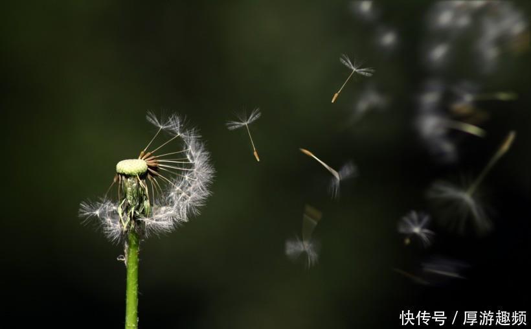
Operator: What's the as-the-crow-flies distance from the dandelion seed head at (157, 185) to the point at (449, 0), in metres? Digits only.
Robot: 0.200
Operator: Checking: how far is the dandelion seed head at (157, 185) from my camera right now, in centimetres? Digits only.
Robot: 29.3
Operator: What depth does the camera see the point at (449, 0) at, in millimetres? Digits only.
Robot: 434
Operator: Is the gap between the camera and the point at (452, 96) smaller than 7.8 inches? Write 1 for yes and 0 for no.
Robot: 0
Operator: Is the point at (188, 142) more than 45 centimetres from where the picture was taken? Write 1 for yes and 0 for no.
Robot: 0
